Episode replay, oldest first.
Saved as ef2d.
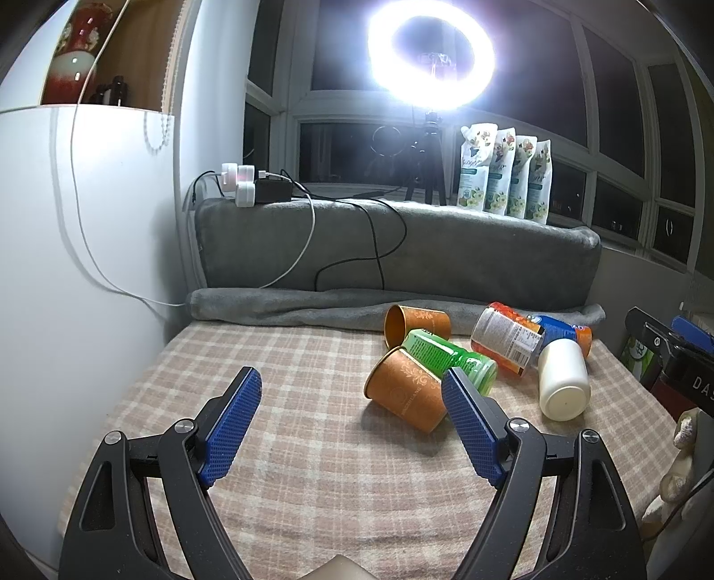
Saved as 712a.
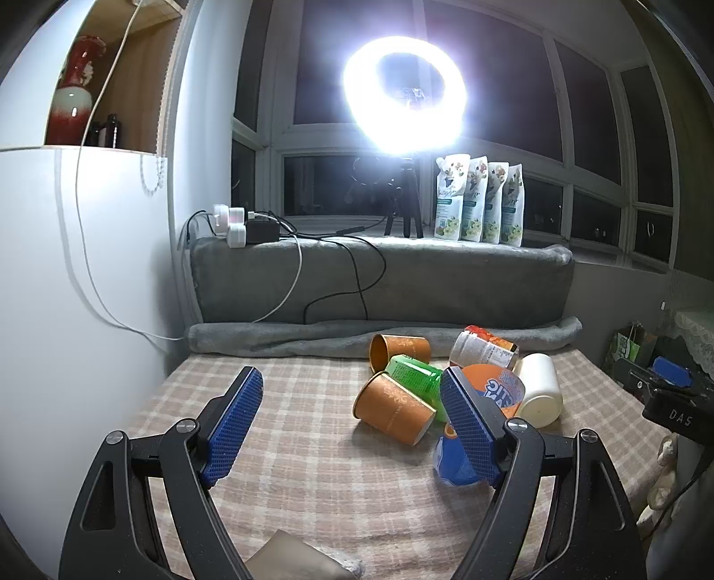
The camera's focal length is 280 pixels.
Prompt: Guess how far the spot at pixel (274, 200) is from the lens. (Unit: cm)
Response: Approx. 111.8 cm

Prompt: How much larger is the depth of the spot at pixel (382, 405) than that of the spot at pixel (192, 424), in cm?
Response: Approx. 21.4 cm

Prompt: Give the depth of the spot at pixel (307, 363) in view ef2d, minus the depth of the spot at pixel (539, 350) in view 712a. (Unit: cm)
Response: -9.9 cm

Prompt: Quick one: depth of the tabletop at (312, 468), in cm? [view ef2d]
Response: Approx. 20.9 cm

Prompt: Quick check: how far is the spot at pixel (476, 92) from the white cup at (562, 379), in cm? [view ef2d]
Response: Approx. 51.6 cm

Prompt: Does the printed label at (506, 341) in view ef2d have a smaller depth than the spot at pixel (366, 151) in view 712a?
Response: Yes

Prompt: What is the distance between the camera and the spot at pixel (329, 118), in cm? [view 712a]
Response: Approx. 100.7 cm

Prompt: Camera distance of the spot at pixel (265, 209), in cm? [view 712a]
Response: Approx. 110.3 cm

